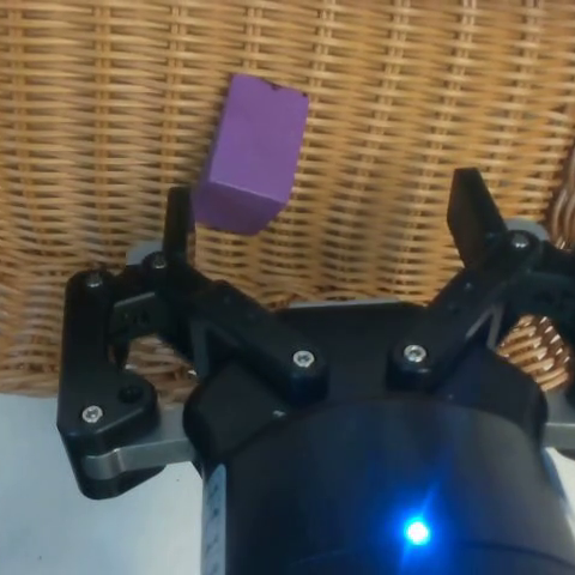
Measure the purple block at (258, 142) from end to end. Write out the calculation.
Physical span ≈ 5.8 cm
Edges: (230, 231), (277, 86)
Span in pixels = √((277 − 230)² + (231 − 86)²) = 152 px
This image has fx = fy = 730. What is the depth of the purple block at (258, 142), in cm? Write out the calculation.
Distance from the camera = focal length × physical span / span in pixels = 730 × 5.8 / 152 = 27.9 cm
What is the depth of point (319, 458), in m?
0.113
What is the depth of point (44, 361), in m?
0.279
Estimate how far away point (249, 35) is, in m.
0.254
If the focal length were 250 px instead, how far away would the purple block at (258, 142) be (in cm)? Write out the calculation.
Distance from the camera = focal length × physical span / span in pixels = 250 × 5.8 / 152 = 9.5 cm
